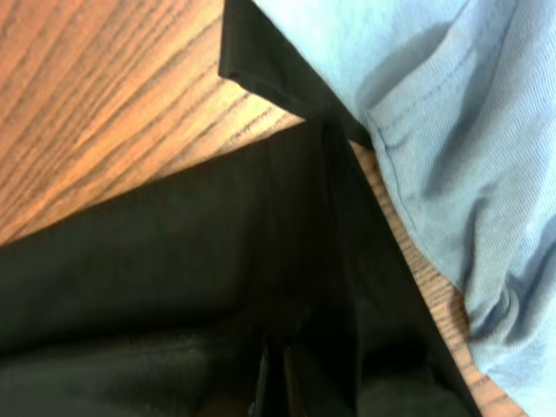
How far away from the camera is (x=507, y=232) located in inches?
4.87

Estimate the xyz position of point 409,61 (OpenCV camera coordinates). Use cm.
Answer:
(4.1, -4.6, 11.7)

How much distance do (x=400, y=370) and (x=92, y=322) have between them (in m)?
0.147

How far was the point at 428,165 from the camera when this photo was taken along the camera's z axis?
0.125 meters

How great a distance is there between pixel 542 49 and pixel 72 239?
7.38 inches

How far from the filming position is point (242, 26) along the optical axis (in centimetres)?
12.7

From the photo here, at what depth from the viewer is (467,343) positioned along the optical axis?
155 mm

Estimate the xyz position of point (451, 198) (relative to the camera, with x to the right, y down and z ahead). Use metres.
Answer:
(0.057, -0.003, 0.125)

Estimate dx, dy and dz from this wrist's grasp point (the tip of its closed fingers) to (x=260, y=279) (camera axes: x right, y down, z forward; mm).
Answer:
(-7, -4, 68)

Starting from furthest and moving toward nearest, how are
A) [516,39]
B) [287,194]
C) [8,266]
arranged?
1. [8,266]
2. [287,194]
3. [516,39]

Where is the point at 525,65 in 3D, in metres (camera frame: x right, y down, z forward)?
(0.066, -0.038, 0.100)

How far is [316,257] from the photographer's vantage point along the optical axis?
6.03 inches

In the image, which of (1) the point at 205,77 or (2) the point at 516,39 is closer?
(2) the point at 516,39

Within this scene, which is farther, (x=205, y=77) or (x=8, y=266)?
(x=8, y=266)

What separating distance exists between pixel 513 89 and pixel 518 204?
3.7 centimetres

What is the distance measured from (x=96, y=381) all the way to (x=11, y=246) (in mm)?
81

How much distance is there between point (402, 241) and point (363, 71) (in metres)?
0.066

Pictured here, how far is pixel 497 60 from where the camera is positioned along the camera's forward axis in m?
0.110

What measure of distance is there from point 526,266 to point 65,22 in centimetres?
19.3

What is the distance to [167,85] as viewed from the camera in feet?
0.464

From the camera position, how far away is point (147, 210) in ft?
0.525

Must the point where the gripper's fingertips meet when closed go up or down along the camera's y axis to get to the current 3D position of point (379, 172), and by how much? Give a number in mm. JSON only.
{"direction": "up", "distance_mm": 48}

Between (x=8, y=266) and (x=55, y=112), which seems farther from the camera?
(x=8, y=266)

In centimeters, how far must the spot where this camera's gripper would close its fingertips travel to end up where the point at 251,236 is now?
6.7

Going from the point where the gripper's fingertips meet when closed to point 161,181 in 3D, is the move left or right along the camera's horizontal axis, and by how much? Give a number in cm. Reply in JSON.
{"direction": "left", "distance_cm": 4.7}

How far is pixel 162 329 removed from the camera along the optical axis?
17.9cm

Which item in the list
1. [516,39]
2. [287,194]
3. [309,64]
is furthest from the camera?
[287,194]
